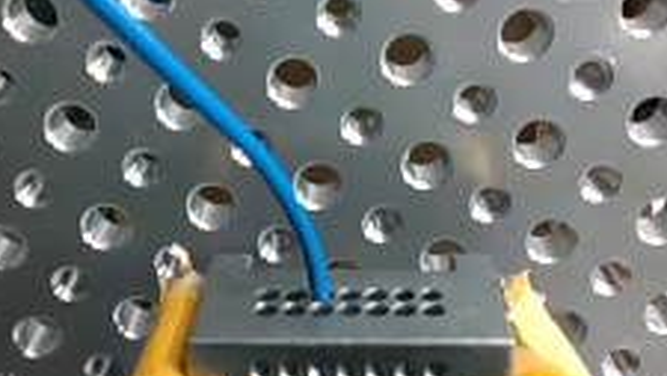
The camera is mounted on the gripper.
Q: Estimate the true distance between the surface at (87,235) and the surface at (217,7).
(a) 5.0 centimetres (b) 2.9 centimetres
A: a
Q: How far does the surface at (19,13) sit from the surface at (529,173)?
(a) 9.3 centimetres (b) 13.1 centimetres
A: a
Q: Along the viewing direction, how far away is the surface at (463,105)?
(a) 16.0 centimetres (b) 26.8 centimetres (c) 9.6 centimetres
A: a
